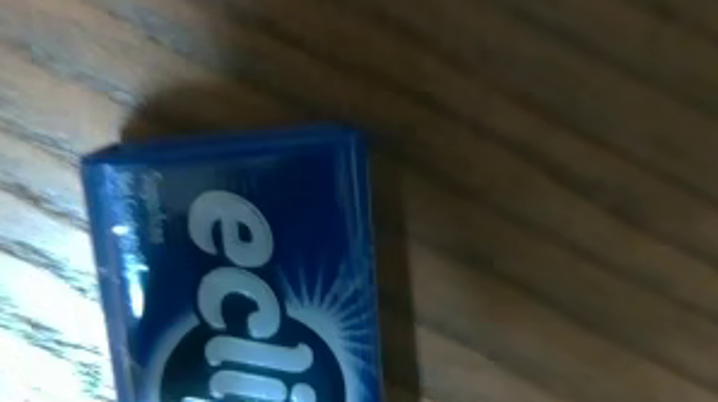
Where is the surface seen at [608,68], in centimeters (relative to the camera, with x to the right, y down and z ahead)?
(4.0, -2.1, 12.7)

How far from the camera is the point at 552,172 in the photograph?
0.425 feet

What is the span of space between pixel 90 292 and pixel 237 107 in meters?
0.040

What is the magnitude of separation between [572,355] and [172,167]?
76mm

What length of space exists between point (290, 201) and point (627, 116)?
59 mm

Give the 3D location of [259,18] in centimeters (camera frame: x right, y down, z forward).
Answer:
(-1.6, -2.8, 12.2)

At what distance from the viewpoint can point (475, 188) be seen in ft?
0.424

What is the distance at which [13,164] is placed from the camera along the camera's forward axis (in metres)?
0.124

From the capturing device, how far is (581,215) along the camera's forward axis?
13.1 cm

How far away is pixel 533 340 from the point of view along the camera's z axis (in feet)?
0.444

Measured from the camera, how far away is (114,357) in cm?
11.1

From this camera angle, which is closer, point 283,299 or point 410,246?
point 283,299

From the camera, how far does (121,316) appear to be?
109 millimetres

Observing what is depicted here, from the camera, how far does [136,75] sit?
0.123 m

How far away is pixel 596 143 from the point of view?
129 millimetres

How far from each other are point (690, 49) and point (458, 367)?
0.213 ft

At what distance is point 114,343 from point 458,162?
0.060 m

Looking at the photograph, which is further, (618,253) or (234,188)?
(618,253)

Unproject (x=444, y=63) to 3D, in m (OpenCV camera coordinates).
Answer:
(0.013, -0.022, 0.125)

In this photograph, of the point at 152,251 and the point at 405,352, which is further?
the point at 405,352
